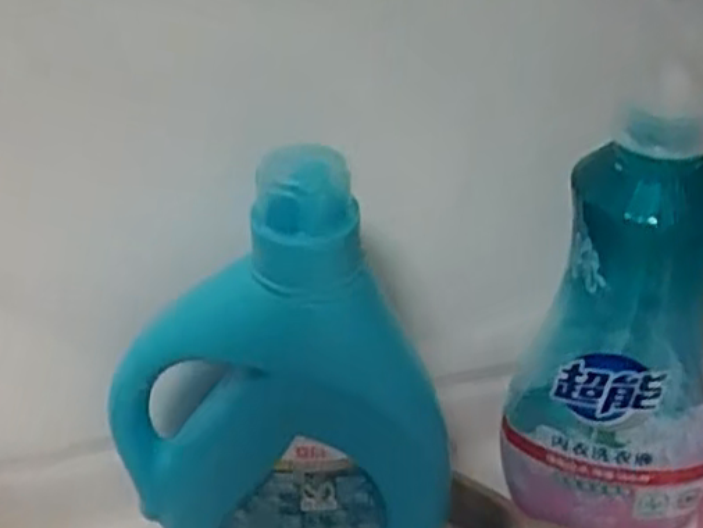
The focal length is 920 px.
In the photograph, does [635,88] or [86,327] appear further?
[86,327]

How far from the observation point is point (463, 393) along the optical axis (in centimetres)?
53.5

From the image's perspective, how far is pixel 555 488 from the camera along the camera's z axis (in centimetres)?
46.1

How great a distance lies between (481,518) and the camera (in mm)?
491

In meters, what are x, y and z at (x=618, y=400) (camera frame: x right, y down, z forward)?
(0.120, 0.061, 0.416)

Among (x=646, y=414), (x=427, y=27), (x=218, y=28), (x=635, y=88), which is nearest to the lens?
(x=218, y=28)

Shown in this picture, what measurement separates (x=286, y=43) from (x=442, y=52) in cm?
10.1

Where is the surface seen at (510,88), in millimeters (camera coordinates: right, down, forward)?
(78, -86, 448)

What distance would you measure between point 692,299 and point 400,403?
0.140m

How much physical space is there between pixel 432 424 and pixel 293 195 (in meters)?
0.157

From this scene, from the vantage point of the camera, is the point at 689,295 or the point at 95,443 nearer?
the point at 689,295

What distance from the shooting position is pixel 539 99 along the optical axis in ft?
1.557

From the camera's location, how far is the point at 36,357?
0.451 meters

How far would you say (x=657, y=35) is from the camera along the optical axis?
0.364 metres

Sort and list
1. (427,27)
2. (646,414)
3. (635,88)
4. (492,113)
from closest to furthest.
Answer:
1. (427,27)
2. (635,88)
3. (646,414)
4. (492,113)

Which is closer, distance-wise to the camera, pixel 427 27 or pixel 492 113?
pixel 427 27

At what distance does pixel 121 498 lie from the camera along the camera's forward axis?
500 mm

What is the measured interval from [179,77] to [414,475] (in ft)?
0.762

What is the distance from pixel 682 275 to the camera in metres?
0.392

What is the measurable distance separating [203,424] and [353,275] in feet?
0.382

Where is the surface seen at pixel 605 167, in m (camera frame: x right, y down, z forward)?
(0.104, -0.040, 0.378)

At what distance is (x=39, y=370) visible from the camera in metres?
0.456

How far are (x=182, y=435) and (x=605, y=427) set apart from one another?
0.646 ft
